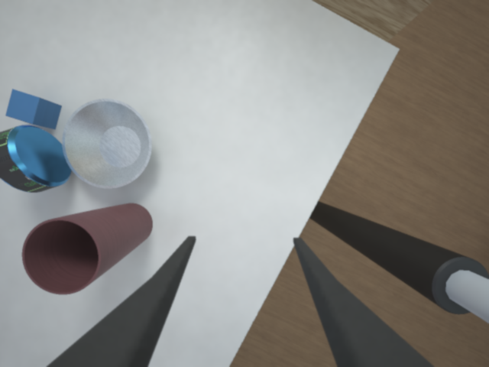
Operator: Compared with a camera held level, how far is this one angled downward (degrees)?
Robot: 87°
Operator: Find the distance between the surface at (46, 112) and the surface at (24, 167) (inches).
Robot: 4 inches
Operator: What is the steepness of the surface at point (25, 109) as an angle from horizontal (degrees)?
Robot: 0°
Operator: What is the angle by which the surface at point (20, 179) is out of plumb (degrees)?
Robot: 48°
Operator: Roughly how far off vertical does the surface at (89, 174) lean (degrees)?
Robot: 38°
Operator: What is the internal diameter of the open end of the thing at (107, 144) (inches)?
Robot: 4 inches
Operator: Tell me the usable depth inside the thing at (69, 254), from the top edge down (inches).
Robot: 5 inches
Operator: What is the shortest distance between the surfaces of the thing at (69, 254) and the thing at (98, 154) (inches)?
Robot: 1 inch
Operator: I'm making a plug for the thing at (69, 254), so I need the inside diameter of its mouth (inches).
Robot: 3 inches
